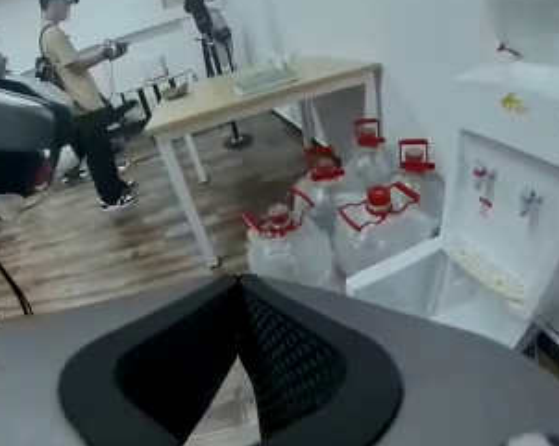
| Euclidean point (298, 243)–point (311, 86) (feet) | 2.1 |
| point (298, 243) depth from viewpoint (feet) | 2.7 |
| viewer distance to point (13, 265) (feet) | 5.2 |
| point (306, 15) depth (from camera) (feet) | 4.6 |
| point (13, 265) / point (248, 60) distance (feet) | 10.8 |
